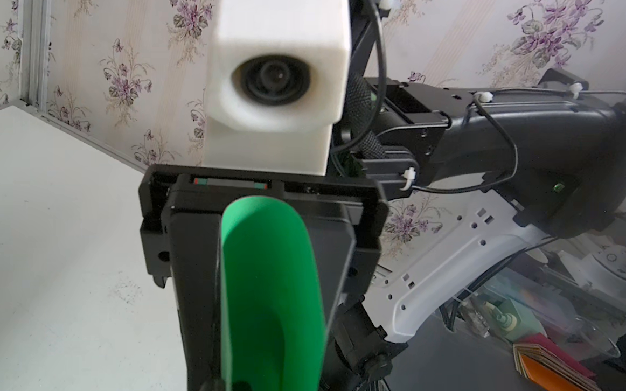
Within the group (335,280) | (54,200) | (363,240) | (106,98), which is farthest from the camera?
(106,98)

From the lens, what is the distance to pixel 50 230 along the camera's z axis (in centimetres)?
49.0

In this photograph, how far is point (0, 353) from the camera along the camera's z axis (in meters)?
0.347

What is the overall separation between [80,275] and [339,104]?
519mm

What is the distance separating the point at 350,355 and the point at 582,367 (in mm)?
596

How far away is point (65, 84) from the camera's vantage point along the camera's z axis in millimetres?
736

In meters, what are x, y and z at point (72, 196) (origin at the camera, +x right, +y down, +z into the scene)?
(-0.418, 0.003, 0.559)

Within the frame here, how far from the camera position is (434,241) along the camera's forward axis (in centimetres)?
49.2

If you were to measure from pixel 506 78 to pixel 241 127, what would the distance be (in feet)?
2.255

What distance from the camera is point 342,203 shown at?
155 mm

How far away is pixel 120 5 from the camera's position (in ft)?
2.139

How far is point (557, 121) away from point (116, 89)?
29.70 inches

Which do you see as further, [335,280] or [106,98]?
[106,98]

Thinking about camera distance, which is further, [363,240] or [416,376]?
[416,376]

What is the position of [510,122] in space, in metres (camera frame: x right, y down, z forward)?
(0.145, -0.052, 0.318)

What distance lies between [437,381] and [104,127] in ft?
2.733

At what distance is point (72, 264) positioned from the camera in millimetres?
471

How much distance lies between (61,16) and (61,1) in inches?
1.14

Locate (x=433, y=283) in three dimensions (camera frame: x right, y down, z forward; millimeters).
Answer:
(135, 97, 473)

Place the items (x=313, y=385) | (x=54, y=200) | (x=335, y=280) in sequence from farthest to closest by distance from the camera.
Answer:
(x=54, y=200), (x=335, y=280), (x=313, y=385)

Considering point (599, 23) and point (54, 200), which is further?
point (599, 23)

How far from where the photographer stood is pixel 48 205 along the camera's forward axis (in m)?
0.520

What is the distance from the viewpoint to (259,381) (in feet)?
0.298
